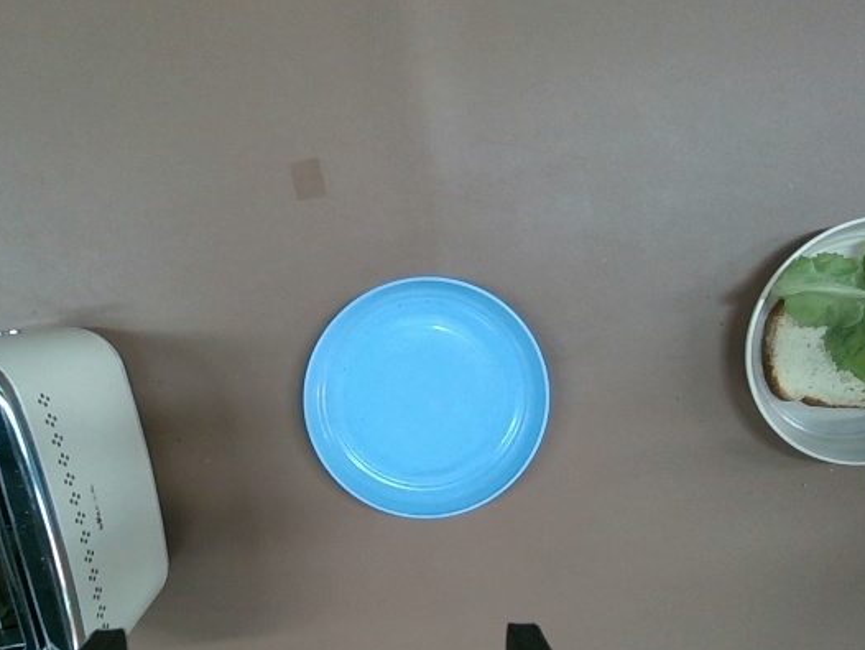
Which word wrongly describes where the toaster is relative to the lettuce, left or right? right
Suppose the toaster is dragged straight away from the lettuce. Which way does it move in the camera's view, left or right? left
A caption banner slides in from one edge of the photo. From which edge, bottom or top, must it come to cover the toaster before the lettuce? bottom
